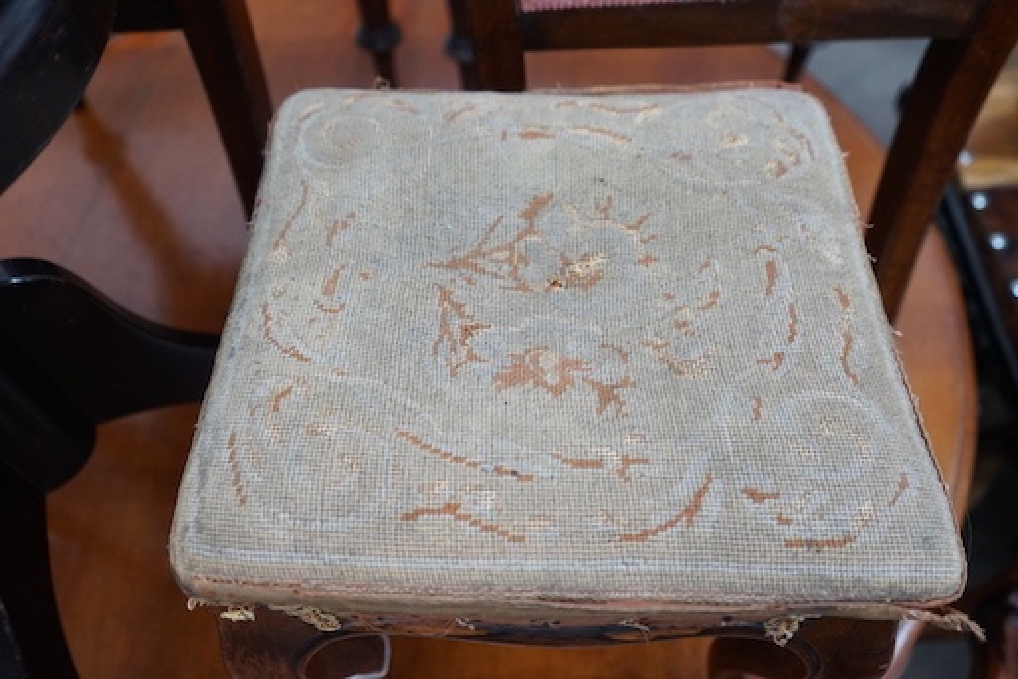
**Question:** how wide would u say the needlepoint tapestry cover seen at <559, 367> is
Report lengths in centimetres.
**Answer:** 39.0 cm.

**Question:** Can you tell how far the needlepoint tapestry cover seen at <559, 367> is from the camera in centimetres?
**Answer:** 94.2 cm.

